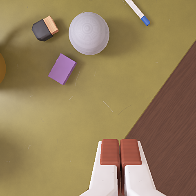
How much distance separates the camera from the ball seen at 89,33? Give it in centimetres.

~22.1 cm

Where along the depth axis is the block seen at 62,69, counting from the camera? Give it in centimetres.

~26.8 cm

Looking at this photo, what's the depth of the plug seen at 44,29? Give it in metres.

~0.262 m

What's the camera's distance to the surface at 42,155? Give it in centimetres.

~29.7 cm

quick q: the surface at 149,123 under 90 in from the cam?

Yes

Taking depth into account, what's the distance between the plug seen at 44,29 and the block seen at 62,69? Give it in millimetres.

~63 mm

